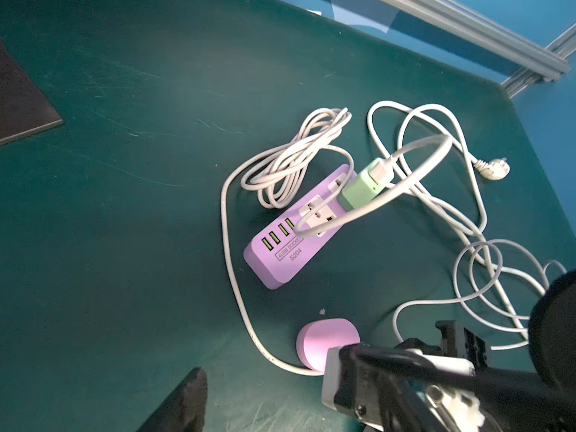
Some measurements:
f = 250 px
Q1. Is the fingertip distance to the purple power strip seen at <278, 252> shorter than 12 inches? (yes/no)
A1. Yes.

